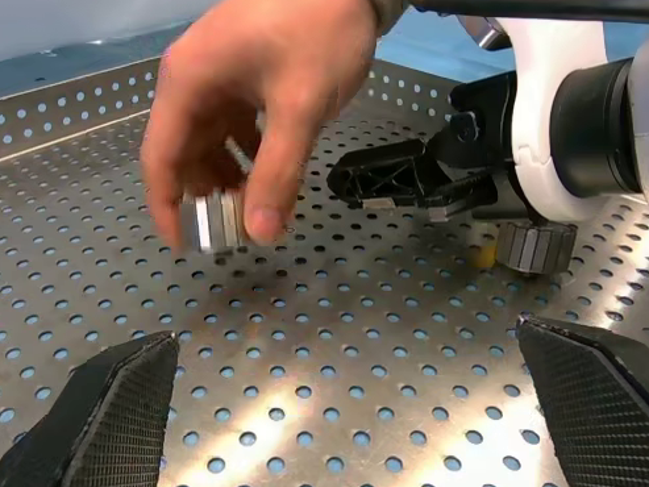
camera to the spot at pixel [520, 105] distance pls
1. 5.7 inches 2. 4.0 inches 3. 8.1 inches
3
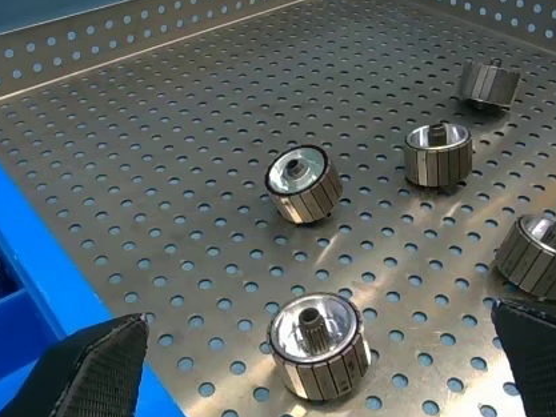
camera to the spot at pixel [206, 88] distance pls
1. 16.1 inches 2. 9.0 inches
1
